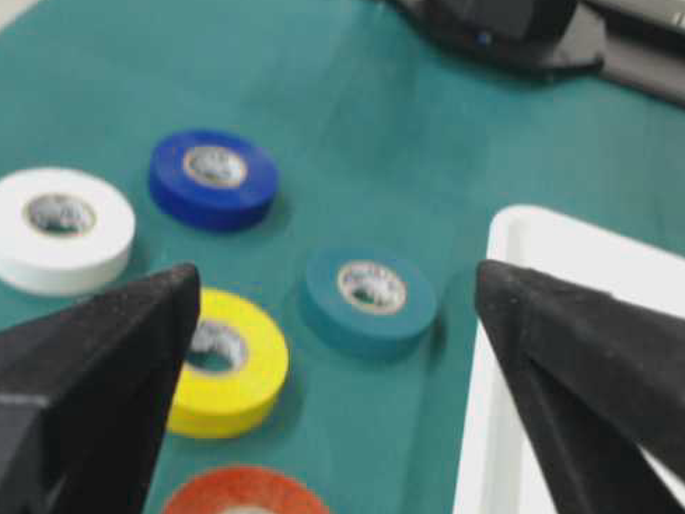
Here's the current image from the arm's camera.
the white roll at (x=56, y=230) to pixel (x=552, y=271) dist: 280 millimetres.
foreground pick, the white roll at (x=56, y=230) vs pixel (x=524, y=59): The white roll at (x=56, y=230).
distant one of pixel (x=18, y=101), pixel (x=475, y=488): Pixel (x=18, y=101).
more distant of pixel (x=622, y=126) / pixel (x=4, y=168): Pixel (x=622, y=126).
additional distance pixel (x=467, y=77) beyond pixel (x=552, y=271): 200 millimetres.
